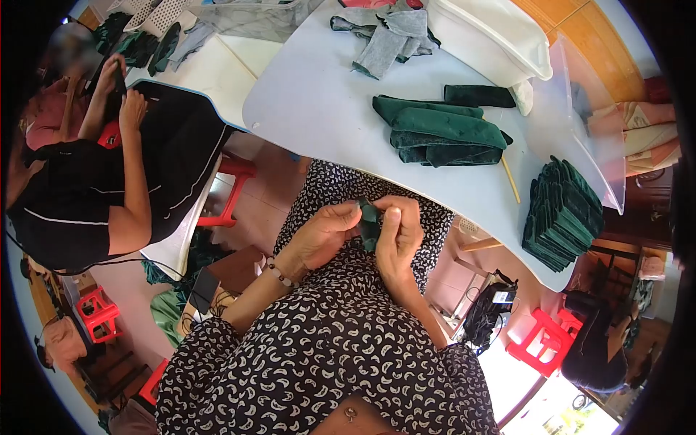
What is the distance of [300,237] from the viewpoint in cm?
29.0

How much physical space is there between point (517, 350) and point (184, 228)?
6.344ft

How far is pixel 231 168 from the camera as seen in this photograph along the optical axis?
82.9cm

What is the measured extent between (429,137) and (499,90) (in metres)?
0.216

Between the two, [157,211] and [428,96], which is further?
[157,211]

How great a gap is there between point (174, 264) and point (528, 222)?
3.272ft

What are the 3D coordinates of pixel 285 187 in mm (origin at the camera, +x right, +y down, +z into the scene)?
(-280, -114, 970)

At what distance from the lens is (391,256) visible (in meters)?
0.289

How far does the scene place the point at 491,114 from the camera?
0.319m

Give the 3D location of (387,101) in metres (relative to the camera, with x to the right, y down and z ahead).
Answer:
(0.055, -0.156, 0.283)

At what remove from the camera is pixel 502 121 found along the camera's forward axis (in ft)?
1.040

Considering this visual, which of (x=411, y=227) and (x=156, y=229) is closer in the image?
(x=411, y=227)

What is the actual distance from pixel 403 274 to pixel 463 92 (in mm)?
311

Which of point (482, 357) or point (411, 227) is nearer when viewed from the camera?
point (411, 227)

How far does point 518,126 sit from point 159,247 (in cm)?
108.9

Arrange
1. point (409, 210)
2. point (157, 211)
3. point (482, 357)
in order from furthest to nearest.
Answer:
point (482, 357), point (157, 211), point (409, 210)

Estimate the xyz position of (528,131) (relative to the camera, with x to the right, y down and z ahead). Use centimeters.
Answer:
(36.4, -16.5, 31.9)

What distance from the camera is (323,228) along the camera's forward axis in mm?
287

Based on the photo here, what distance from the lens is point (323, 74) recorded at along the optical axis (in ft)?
0.973

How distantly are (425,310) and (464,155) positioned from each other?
0.261m

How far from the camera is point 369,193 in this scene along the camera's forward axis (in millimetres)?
598

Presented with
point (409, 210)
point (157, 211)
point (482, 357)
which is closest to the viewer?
point (409, 210)

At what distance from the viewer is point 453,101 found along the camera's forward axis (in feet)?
0.979
